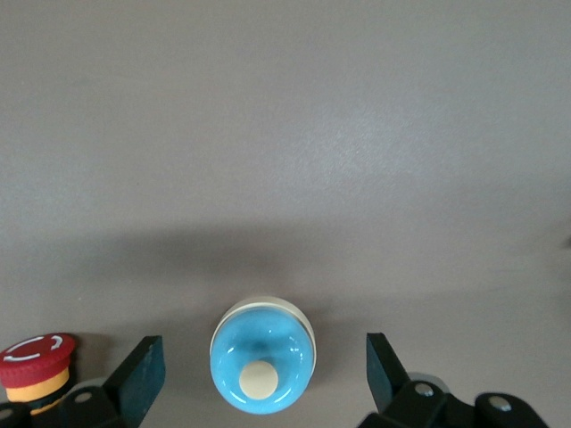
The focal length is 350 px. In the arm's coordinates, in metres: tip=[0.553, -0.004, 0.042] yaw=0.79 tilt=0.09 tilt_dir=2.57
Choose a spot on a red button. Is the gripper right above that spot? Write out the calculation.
Red button: at (37, 361)
Going straight down, the gripper lands at: (267, 326)
Gap right in the image ≈ -0.125 m
Gap up in the image ≈ -0.019 m
Image right, in the arm's axes = (cos(yaw), sin(yaw)) = (cos(0.79), sin(0.79)) = (0.704, 0.710)
Image up, in the arm's axes = (-sin(yaw), cos(yaw)) = (-0.710, 0.704)
Move = gap right × image right + gap up × image up = -0.125 × (0.704, 0.710) + (-0.019) × (-0.710, 0.704) = (-0.075, -0.102) m
New position = tip + move = (0.553, -0.004) + (-0.075, -0.102) = (0.478, -0.106) m
Length of the move = √((-0.075)² + (-0.102)²) = 0.127 m
Lined up (within 0.02 m)? 0.127 ≥ 0.02, so no
